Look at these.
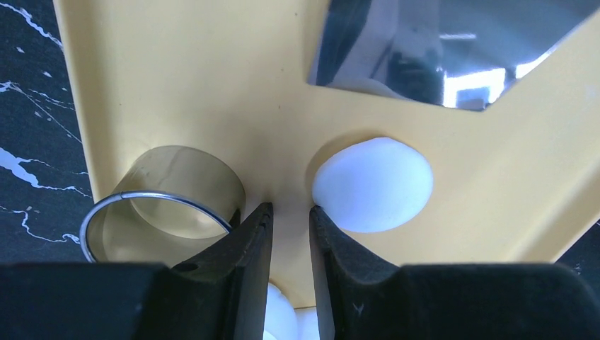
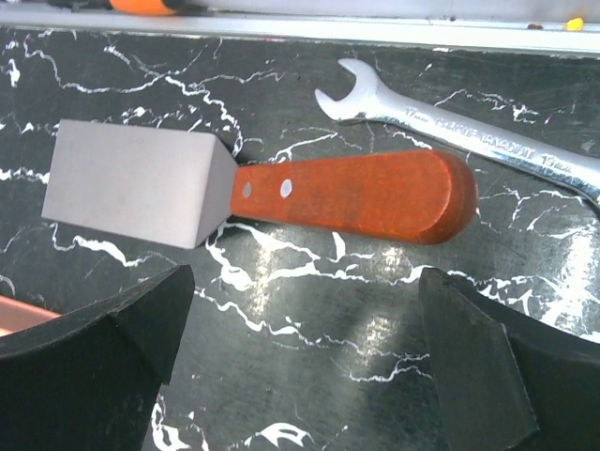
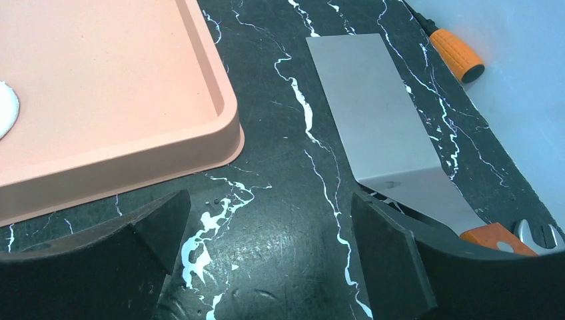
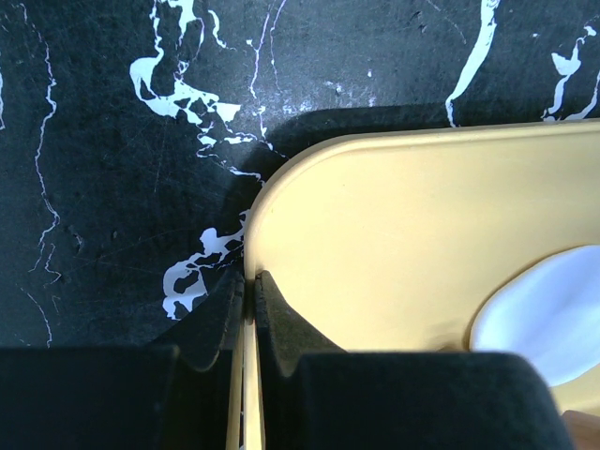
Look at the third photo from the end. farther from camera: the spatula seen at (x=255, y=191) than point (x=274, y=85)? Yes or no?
No.
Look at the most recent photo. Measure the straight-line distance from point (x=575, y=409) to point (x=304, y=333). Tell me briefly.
Approximately 25.8 centimeters.
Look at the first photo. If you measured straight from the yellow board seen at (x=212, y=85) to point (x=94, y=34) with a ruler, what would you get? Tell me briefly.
roughly 4.2 centimeters
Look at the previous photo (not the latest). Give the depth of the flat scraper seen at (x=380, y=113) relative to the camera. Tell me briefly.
The depth is 22.3 centimeters.
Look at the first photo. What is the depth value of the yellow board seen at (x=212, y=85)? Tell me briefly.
Roughly 11.5 centimeters from the viewpoint.
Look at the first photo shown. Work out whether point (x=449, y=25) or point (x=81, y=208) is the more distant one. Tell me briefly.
Point (x=81, y=208), by depth.
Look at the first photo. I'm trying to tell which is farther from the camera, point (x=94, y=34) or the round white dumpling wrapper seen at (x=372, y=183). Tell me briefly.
The round white dumpling wrapper seen at (x=372, y=183) is further away.
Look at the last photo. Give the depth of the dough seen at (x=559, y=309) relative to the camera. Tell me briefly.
It's 20.7 centimeters away.
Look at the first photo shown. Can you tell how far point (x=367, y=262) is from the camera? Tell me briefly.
Approximately 7.9 centimeters.
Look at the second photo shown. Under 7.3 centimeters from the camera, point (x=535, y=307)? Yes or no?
No.
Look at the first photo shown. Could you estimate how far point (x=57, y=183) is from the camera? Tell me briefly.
That's 14.3 centimeters.
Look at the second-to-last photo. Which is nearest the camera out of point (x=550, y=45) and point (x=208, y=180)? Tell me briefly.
The closer one is point (x=208, y=180).
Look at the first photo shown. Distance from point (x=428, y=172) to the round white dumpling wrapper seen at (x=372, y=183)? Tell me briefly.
approx 2.5 centimeters
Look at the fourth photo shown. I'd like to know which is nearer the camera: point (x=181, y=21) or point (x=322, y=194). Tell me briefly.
Point (x=181, y=21) is the nearer one.
